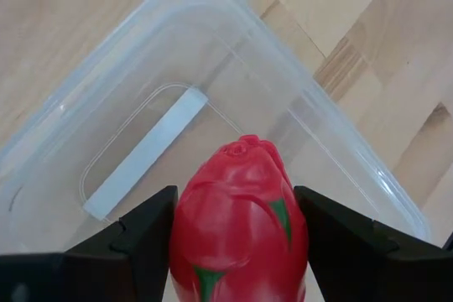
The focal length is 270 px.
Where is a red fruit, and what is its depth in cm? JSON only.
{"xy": [239, 242], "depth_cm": 7.7}
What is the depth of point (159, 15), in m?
0.134
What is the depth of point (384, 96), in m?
0.183
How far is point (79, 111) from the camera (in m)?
0.128
